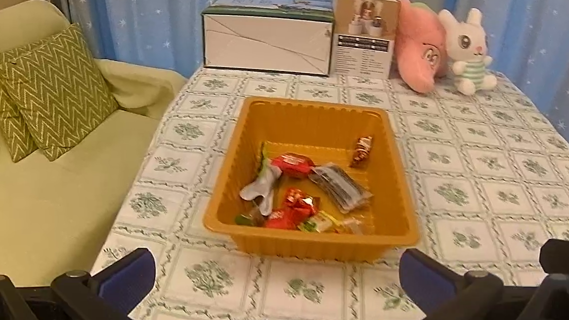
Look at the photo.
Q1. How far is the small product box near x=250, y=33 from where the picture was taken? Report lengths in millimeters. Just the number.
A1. 739

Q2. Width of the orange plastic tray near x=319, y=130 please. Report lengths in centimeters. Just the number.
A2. 21.1

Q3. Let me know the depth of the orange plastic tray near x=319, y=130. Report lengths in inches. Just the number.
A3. 22.0

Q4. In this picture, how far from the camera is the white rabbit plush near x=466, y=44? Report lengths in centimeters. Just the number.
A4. 69.4

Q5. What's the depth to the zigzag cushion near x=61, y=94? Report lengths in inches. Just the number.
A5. 42.2

